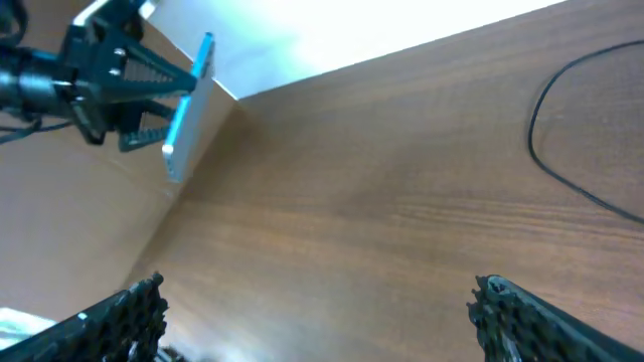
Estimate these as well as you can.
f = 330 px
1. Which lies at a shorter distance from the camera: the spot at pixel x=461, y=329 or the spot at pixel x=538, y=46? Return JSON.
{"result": "spot at pixel x=461, y=329"}
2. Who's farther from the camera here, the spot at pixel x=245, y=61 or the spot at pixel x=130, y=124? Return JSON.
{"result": "spot at pixel x=245, y=61"}
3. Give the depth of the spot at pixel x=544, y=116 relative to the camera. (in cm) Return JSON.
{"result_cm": 43.5}
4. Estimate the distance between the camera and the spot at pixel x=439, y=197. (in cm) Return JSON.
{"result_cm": 46.2}
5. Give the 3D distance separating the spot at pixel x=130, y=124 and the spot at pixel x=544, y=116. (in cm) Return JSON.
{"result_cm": 51.3}
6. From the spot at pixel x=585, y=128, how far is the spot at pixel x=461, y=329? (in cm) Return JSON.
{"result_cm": 28.6}
